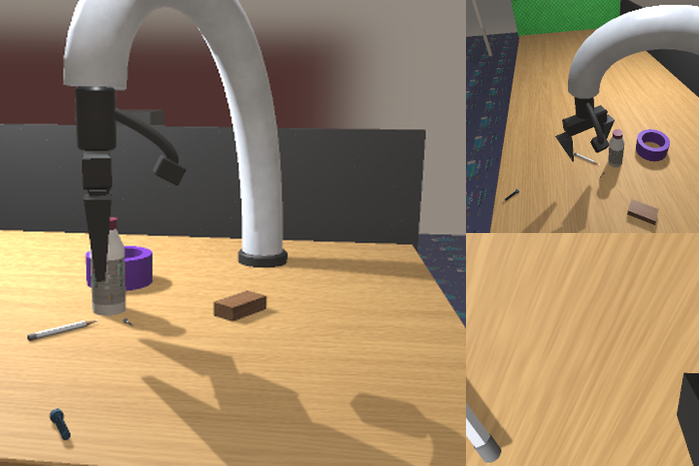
Are the camera and the surface at (494, 450) separated by more than 100 millimetres? Write 1 for yes and 0 for no.
=> 1
Let me know the depth of the surface at (549, 388). Give it in millimeters. Roughly is fine.
=> 240
distance camera the surface at (532, 382)
Give it in millimeters. Roughly is fine.
=> 238
